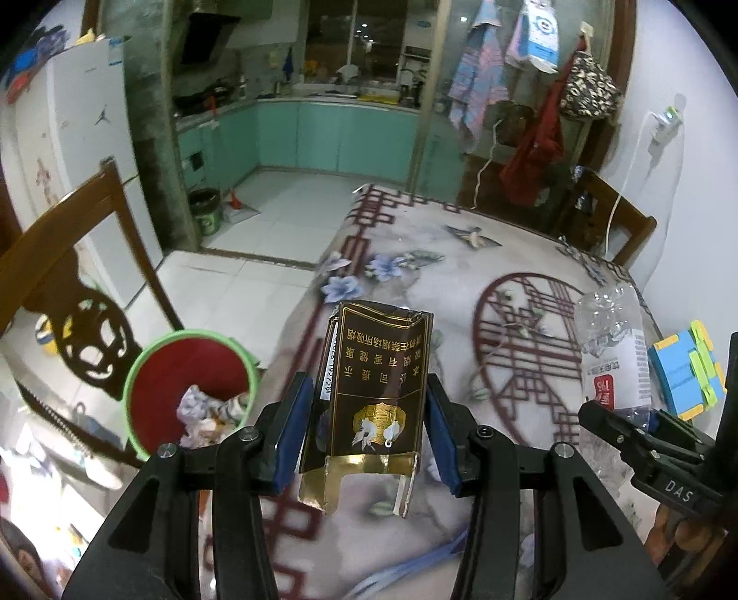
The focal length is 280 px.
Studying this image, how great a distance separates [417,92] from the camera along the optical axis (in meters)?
2.089

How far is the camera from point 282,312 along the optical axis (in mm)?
1311

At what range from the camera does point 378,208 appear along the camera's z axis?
1.931ft

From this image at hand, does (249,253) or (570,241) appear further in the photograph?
(249,253)

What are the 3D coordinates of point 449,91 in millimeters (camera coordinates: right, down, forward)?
(310, -772, 783)

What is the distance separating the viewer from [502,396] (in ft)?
1.028

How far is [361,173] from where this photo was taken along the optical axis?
2.463 metres

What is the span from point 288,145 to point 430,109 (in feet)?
6.217

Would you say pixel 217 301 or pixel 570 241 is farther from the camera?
pixel 217 301

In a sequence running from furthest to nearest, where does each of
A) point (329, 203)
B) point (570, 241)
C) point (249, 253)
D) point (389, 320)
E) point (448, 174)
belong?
point (329, 203)
point (249, 253)
point (448, 174)
point (570, 241)
point (389, 320)

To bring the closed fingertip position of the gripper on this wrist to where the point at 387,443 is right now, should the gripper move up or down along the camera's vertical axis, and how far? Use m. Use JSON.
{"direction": "down", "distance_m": 0.021}

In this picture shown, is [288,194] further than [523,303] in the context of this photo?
Yes

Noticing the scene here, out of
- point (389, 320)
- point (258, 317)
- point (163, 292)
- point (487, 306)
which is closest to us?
point (389, 320)

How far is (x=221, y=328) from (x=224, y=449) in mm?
1301

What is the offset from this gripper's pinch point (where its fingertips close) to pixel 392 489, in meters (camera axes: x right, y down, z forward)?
(0.028, 0.145, 0.101)

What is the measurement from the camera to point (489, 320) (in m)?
0.402

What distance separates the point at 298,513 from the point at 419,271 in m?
0.387

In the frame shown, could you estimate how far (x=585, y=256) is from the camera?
621mm

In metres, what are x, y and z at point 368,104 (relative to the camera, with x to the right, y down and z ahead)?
(0.042, -1.705, 1.990)

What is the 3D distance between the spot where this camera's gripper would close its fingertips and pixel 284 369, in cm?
20.8

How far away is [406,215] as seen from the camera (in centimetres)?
58.3

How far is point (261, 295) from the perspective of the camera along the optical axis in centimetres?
136.7

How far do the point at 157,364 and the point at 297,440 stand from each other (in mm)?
453

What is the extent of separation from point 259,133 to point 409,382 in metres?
2.857

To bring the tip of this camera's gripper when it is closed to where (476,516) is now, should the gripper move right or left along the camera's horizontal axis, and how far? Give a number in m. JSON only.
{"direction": "right", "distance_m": 0.026}

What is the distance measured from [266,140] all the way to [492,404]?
280.3cm

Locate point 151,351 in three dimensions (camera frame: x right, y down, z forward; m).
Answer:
(-0.354, 0.080, 0.371)
